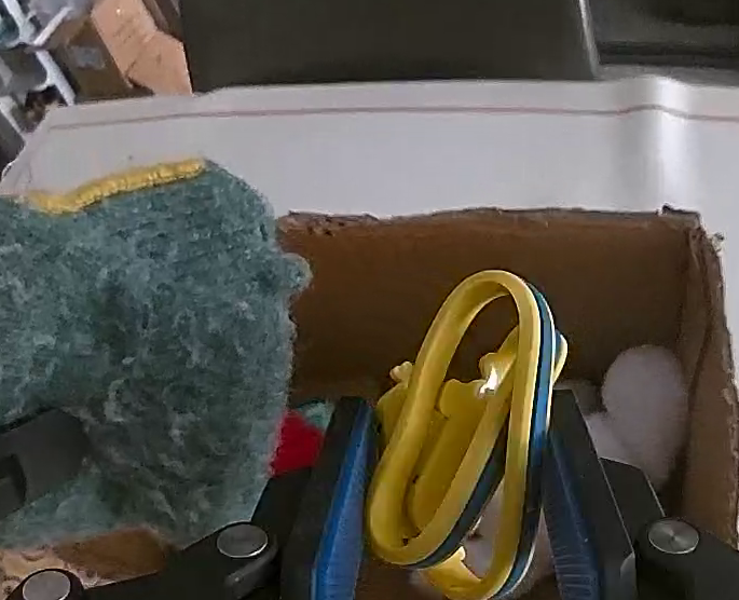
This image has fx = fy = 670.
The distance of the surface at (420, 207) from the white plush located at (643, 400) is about 9.3 inches.
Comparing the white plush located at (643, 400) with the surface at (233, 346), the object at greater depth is the white plush located at (643, 400).
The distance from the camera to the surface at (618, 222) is 8.3 inches.
